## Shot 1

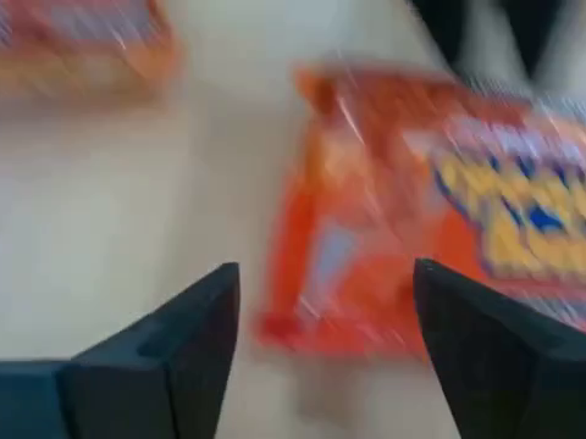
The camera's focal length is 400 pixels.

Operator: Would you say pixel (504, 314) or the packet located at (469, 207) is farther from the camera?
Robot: packet located at (469, 207)
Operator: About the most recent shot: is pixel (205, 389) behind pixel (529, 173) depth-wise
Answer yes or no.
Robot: no
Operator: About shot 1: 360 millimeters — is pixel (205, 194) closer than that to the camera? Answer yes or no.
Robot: yes
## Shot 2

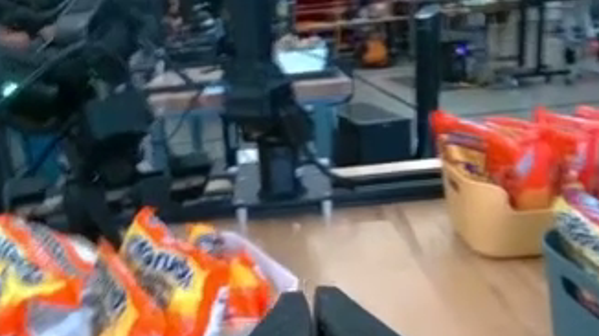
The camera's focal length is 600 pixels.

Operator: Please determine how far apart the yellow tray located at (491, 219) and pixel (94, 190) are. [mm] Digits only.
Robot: 358
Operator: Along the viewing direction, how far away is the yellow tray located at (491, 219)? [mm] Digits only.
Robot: 572
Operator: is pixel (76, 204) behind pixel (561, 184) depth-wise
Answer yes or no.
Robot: no
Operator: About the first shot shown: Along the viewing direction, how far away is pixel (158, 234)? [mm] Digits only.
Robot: 137
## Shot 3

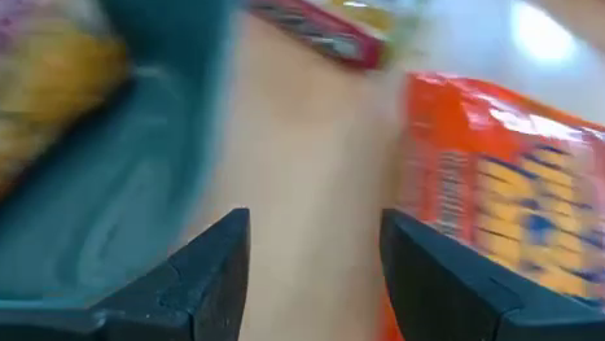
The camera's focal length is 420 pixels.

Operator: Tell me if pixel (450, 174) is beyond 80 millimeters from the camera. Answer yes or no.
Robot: yes
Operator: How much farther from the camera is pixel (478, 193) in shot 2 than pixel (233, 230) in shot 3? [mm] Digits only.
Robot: 483
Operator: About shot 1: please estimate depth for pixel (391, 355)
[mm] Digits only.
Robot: 131
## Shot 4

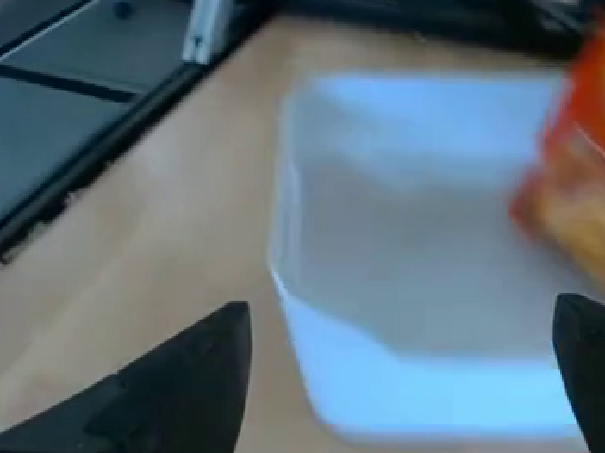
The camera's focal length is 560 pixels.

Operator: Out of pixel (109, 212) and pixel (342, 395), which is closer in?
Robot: pixel (342, 395)
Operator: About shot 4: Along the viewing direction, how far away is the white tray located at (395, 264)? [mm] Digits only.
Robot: 277
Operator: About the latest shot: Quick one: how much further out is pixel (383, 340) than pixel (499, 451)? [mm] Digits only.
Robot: 39
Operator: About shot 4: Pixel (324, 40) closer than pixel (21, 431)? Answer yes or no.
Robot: no
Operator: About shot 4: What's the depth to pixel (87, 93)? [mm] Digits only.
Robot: 1915
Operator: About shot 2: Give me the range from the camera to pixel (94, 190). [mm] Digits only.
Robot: 488
